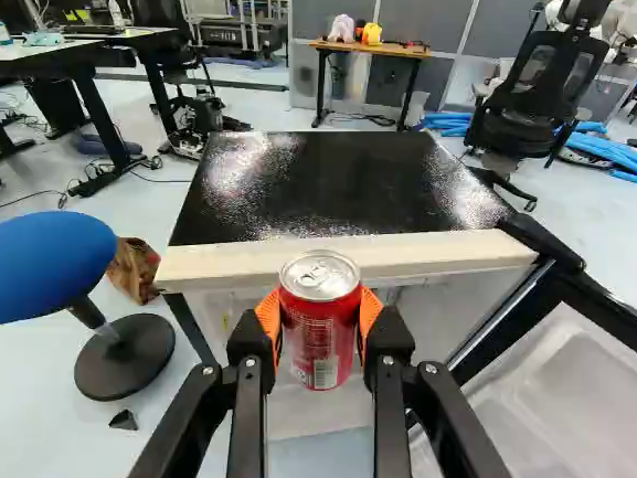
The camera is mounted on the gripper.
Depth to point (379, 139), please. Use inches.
Close to 21.9 in.
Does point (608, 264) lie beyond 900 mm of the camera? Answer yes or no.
Yes
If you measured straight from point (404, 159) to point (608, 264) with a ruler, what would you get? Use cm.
Roughly 186.2 cm.
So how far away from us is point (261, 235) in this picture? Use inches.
That's 12.3 in.
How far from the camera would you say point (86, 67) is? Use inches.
It's about 58.3 in away.
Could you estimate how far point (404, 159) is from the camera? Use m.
About 0.492 m from the camera.
